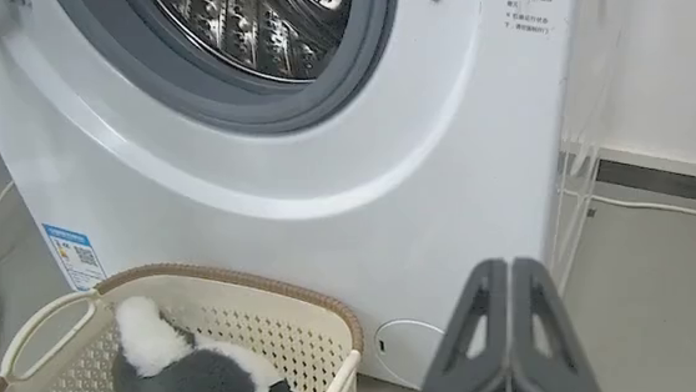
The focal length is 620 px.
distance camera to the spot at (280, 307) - 65.6 cm
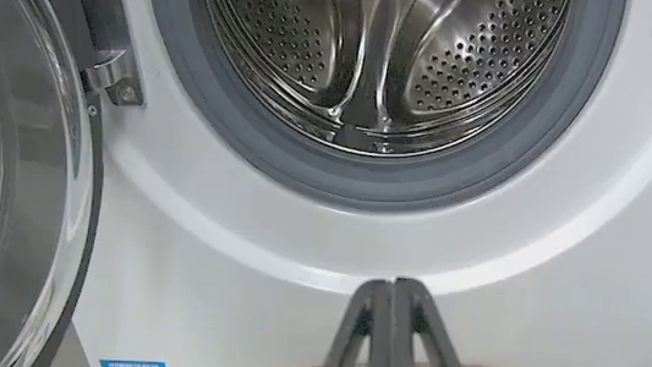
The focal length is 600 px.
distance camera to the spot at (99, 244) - 54.8 cm
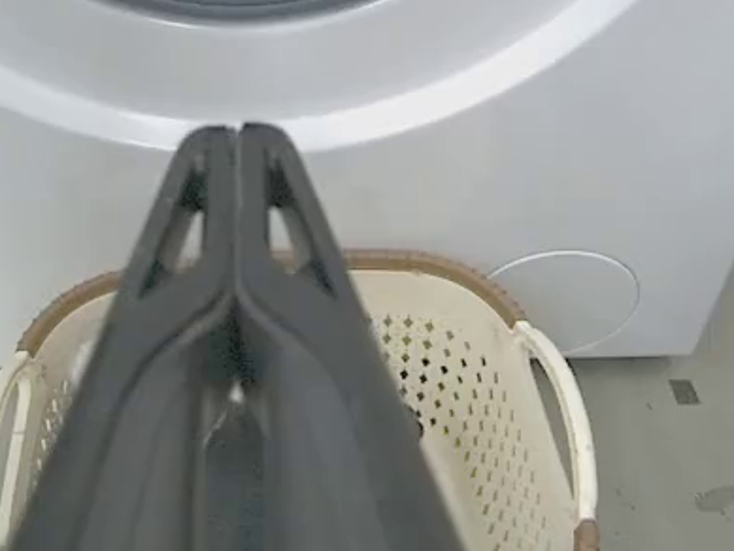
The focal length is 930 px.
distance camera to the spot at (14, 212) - 53.9 cm
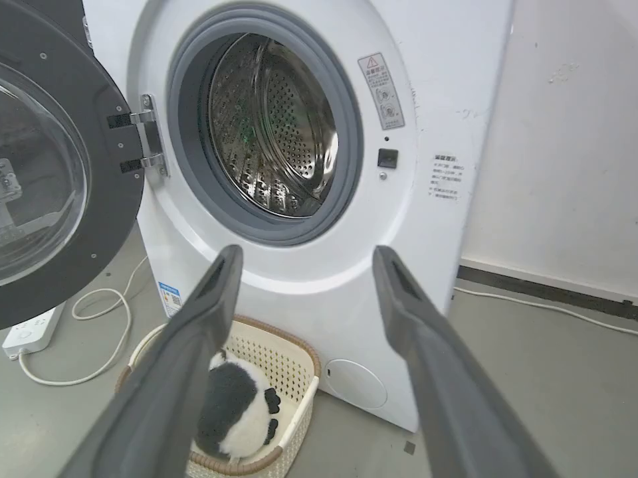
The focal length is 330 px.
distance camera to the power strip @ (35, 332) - 73.7 cm
